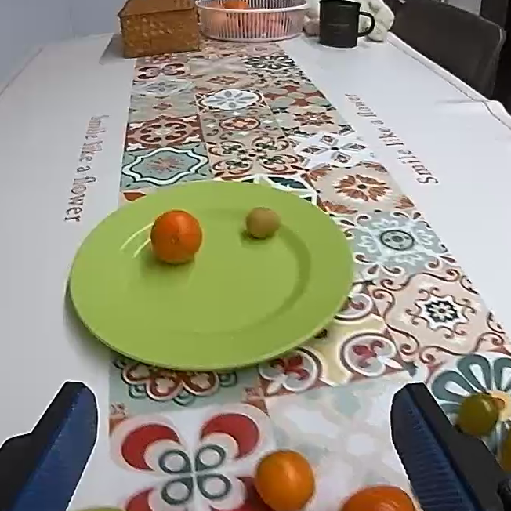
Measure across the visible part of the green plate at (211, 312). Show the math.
Real size ≈ 21.8 cm
Opposite edges: (68, 276), (353, 276)
Size in pixels = 353 - 68 = 285 px
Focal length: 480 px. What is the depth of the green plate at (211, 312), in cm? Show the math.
Distance from the camera = focal length × real size / size in pixels = 480 × 21.8 / 285 = 36.7 cm
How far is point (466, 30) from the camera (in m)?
0.805
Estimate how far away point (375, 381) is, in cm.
30.4
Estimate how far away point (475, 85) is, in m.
0.780
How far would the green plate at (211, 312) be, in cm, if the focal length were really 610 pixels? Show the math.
Distance from the camera = focal length × real size / size in pixels = 610 × 21.8 / 285 = 46.7 cm
